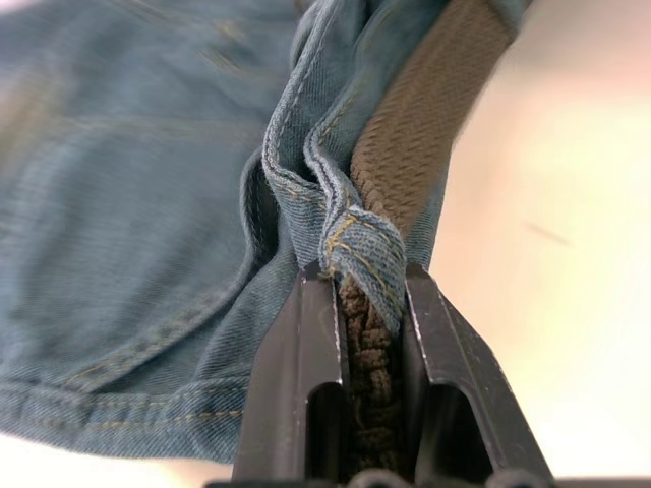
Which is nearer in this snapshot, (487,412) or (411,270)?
(487,412)

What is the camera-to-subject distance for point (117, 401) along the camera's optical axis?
0.115 m

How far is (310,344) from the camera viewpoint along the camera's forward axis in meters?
0.063

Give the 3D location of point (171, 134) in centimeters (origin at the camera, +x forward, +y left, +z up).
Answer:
(18.3, 6.8, 4.7)

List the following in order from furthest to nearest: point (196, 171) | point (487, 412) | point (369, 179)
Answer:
point (196, 171) > point (369, 179) > point (487, 412)

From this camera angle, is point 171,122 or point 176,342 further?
point 171,122

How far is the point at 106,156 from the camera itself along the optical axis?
0.183 metres

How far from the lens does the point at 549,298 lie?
0.449ft

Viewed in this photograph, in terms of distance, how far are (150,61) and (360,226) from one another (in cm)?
18.5

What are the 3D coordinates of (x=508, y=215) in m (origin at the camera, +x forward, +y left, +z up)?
(0.154, -0.072, 0.009)

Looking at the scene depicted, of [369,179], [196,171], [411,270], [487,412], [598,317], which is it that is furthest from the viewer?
[196,171]

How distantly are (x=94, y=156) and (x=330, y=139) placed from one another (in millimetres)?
128

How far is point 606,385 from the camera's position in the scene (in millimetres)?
120

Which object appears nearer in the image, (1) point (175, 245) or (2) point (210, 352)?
(2) point (210, 352)

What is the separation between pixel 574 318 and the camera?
0.132 m

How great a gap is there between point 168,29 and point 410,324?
219mm

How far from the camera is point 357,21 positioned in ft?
0.441

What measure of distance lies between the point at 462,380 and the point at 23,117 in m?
0.245

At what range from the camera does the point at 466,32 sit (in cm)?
15.0

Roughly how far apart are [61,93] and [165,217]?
0.372 feet

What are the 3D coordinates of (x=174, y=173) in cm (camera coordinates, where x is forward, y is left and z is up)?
(17.1, 6.2, 2.8)

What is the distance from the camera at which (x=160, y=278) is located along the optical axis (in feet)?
0.467

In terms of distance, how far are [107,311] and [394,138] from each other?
0.366 feet
